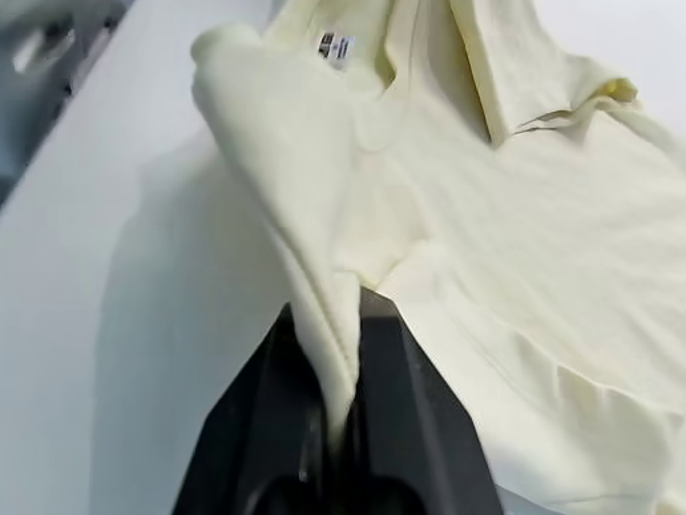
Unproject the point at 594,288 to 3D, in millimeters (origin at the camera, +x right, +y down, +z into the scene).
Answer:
(129, 16, 207)

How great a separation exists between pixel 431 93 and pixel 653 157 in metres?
0.194

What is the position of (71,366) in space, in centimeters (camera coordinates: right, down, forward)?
(-7.6, 3.1, 11.3)

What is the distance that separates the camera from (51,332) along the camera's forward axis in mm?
114

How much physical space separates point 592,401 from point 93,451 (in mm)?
176

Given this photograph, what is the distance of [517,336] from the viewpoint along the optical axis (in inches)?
6.32

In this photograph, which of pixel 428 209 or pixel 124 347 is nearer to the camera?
pixel 124 347

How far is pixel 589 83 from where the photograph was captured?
0.269 metres

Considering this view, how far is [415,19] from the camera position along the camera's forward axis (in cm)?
21.2

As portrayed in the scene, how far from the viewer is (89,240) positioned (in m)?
0.128

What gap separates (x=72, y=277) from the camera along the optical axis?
12.2cm

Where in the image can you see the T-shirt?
(319, 194)

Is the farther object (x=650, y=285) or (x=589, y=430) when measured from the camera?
(x=650, y=285)

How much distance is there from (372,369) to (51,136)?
0.142 m

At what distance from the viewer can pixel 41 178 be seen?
0.428 ft

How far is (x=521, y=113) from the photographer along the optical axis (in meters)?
0.231

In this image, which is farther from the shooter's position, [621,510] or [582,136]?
[582,136]

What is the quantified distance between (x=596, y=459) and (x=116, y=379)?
173 millimetres
